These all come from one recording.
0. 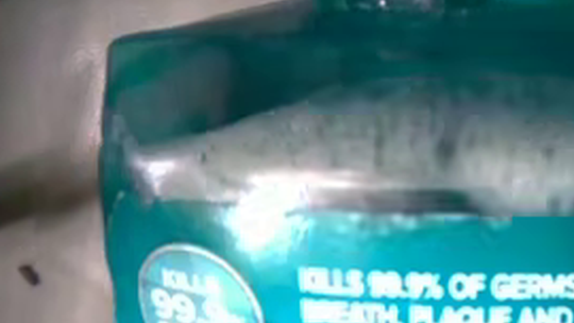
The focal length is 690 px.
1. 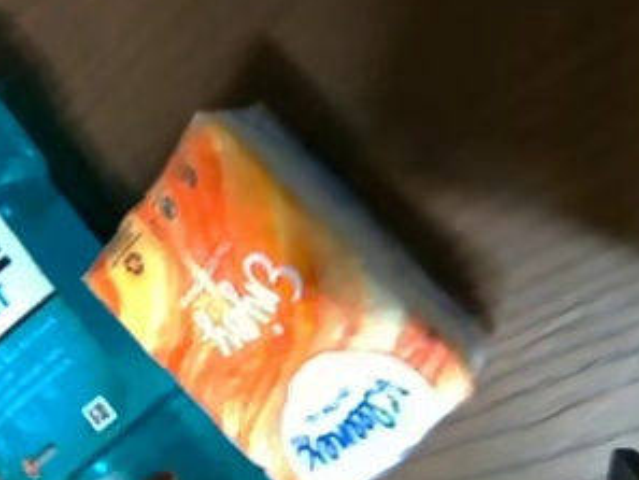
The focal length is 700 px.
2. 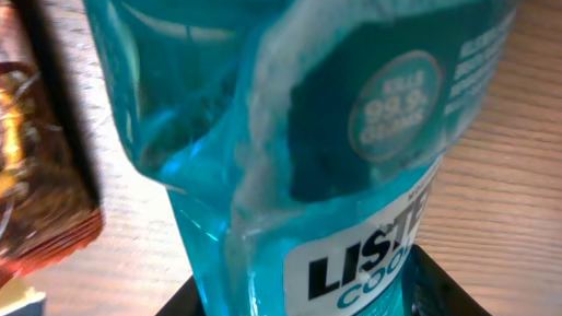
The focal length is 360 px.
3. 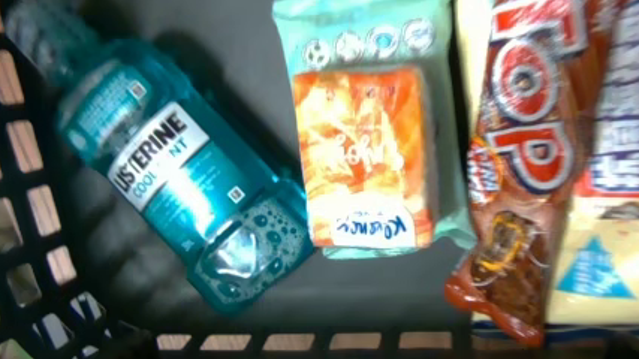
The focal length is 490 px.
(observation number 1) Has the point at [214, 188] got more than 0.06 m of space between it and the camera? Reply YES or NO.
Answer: YES
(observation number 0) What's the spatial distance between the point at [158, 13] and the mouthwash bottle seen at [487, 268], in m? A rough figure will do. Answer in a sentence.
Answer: The point at [158, 13] and the mouthwash bottle seen at [487, 268] sit about 0.06 m from each other.
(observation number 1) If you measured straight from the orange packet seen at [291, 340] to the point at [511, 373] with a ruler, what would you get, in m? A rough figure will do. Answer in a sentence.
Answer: The point at [511, 373] lies at a distance from the orange packet seen at [291, 340] of about 0.05 m.
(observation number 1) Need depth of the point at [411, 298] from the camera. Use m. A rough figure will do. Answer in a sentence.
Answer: From the lens, the point at [411, 298] is about 0.13 m away.
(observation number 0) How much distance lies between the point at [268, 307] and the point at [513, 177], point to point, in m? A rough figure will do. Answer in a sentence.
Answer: A string stretched from the point at [268, 307] to the point at [513, 177] would measure 0.02 m.
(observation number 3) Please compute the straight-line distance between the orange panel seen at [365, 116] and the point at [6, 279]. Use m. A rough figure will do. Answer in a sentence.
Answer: Taking depth into account, the orange panel seen at [365, 116] and the point at [6, 279] are 0.20 m apart.
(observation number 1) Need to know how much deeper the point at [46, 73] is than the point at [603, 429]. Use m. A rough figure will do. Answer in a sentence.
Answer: The depth gap between the point at [603, 429] and the farther point at [46, 73] is 0.05 m.
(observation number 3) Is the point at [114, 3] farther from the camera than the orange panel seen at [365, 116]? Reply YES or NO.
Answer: YES
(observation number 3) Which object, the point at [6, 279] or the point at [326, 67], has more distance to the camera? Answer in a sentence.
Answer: Of the point at [6, 279] and the point at [326, 67], the more remote from the camera is the point at [6, 279].
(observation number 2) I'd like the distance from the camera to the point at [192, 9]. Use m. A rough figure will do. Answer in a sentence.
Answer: From the lens, the point at [192, 9] is about 0.06 m away.
